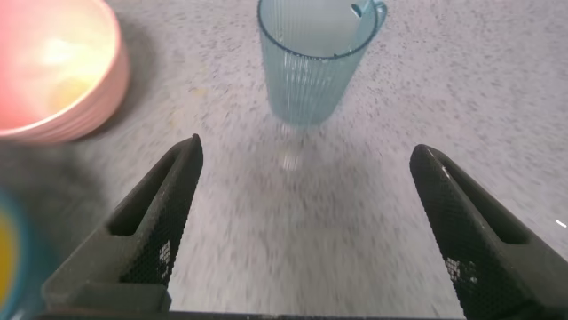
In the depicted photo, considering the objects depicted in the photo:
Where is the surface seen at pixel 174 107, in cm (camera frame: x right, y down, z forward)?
(-10.8, -5.6, 28.9)

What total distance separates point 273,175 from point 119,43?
0.552 feet

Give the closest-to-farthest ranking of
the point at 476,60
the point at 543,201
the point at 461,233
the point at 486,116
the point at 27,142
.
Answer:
the point at 461,233 → the point at 27,142 → the point at 543,201 → the point at 486,116 → the point at 476,60

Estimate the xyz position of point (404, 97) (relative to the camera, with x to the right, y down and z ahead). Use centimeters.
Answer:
(12.9, -7.0, 30.4)

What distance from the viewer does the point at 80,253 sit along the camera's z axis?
70mm

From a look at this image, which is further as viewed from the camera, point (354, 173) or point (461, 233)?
point (354, 173)

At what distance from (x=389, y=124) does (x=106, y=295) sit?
281 millimetres

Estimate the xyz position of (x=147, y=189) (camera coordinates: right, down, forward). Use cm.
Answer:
(-4.2, 0.8, 9.0)

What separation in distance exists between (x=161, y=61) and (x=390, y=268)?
0.996ft

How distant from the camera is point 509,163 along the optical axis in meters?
0.281

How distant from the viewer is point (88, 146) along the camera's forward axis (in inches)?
10.67

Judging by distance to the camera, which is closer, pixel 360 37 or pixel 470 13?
pixel 360 37

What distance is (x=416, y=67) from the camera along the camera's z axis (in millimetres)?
318

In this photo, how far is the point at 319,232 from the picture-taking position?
0.251 metres

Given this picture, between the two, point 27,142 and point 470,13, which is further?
point 470,13

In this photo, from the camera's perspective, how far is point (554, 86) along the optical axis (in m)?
0.316

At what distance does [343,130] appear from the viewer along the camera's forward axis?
28.7 centimetres

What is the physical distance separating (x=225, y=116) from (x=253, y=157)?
0.171ft

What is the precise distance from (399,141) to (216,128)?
18.1 cm

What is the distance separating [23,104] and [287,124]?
0.248 metres

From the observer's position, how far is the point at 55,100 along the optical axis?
0.922 ft

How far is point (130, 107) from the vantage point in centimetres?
28.7

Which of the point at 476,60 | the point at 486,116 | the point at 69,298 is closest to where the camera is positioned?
the point at 69,298
